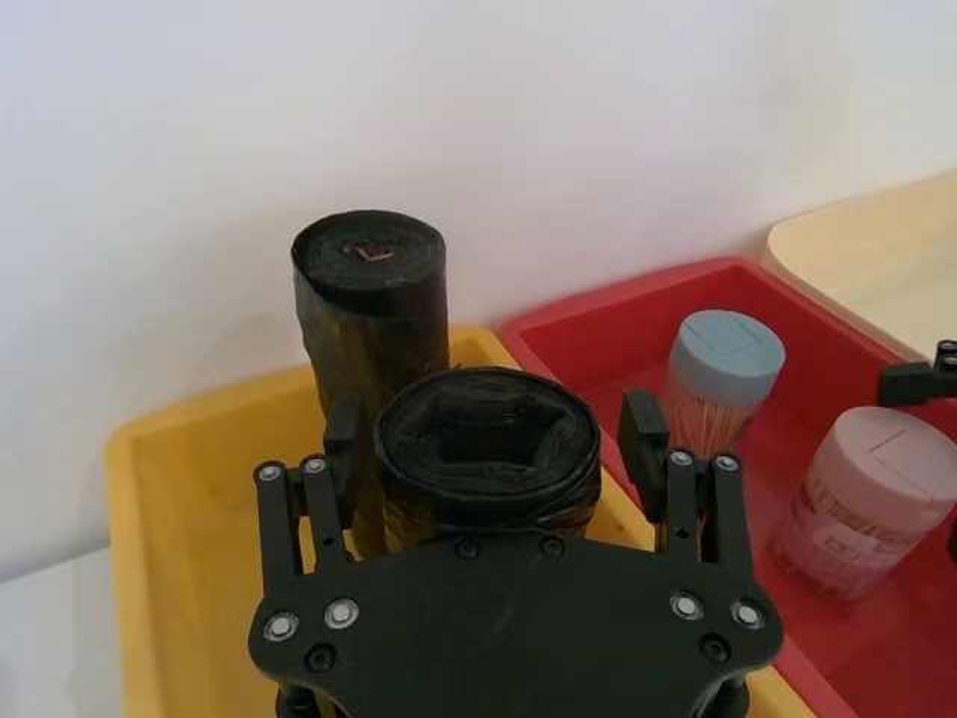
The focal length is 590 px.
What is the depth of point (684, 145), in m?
0.328
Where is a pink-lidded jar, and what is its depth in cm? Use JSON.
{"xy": [878, 489], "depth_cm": 22.7}
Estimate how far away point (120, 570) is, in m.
0.204
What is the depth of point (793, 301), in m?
0.347
